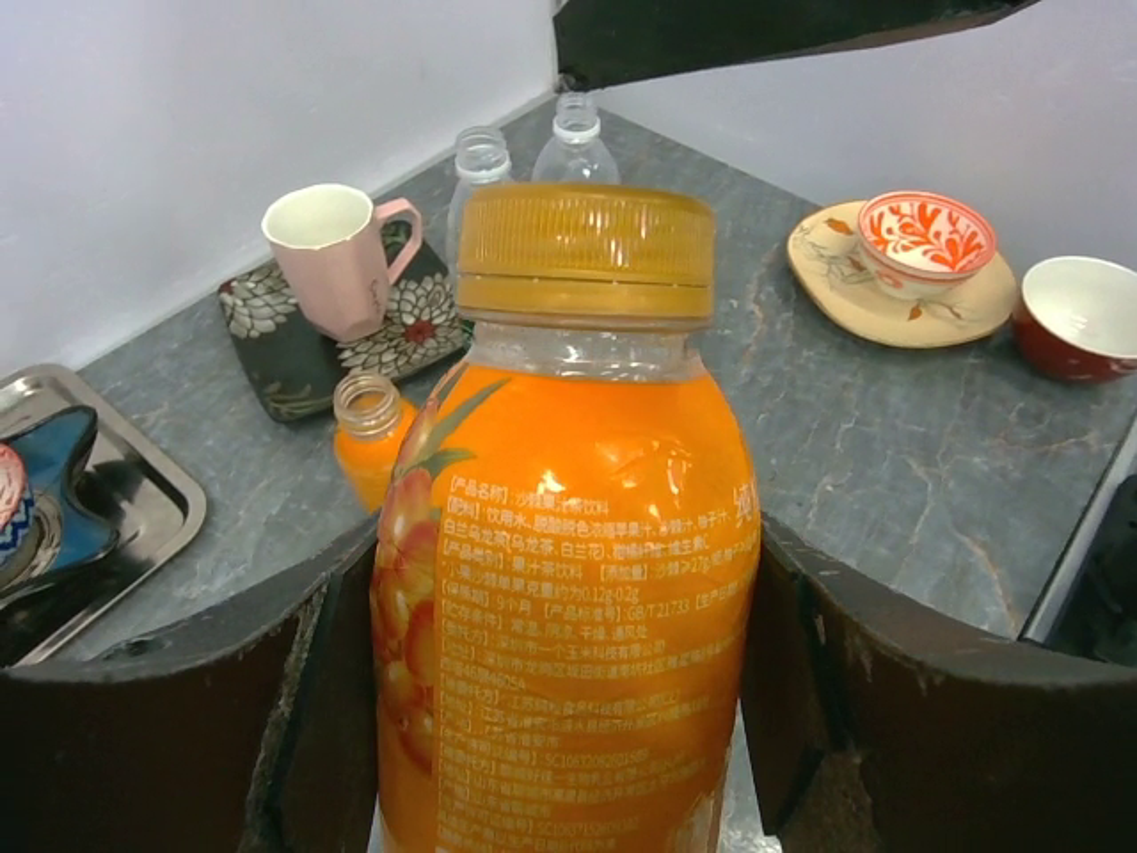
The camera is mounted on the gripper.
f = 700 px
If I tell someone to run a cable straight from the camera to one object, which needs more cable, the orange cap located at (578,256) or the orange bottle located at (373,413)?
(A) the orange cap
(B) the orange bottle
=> (B) the orange bottle
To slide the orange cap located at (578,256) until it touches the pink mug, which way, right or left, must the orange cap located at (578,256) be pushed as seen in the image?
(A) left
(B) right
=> (A) left
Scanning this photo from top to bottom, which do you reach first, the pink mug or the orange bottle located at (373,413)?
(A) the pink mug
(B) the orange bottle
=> (A) the pink mug
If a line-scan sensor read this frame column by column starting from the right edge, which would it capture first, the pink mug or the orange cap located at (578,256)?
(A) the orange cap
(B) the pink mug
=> (A) the orange cap
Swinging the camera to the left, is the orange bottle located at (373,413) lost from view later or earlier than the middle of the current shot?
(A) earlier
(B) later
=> (B) later
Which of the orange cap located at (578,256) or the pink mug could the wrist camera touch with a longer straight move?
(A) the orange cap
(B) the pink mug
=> (B) the pink mug
